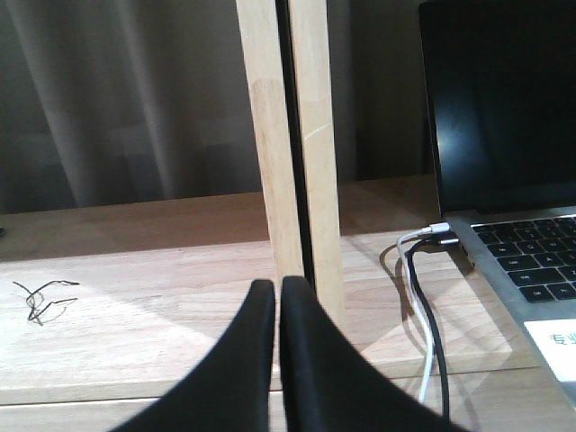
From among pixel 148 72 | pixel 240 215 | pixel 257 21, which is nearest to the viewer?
pixel 257 21

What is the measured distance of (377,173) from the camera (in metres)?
0.664

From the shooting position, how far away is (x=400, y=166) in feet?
2.165

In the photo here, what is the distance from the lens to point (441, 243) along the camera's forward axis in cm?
41.0

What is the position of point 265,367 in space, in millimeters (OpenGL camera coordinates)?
(-2, -29, -77)

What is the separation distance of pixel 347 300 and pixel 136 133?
43.2 centimetres

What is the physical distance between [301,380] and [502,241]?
379 mm

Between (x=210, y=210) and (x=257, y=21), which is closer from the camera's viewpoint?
(x=257, y=21)

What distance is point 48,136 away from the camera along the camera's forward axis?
670mm

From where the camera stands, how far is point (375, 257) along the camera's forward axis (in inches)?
16.44

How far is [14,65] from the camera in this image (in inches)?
24.43

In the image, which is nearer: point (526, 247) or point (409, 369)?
point (409, 369)

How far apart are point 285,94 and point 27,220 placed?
1.608ft

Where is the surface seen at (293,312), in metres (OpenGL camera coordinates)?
(0.004, -0.024, -0.093)

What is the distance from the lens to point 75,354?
34.8cm

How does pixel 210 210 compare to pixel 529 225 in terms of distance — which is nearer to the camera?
pixel 529 225

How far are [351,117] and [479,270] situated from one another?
0.305 metres

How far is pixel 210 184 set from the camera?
2.260 ft

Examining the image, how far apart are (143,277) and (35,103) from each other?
36.5 cm

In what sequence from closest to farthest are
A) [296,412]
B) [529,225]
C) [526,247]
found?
[296,412] < [526,247] < [529,225]

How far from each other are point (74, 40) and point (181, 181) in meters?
0.231

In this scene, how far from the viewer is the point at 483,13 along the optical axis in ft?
1.460

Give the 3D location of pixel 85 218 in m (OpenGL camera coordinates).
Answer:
(-0.242, -0.026, -0.571)
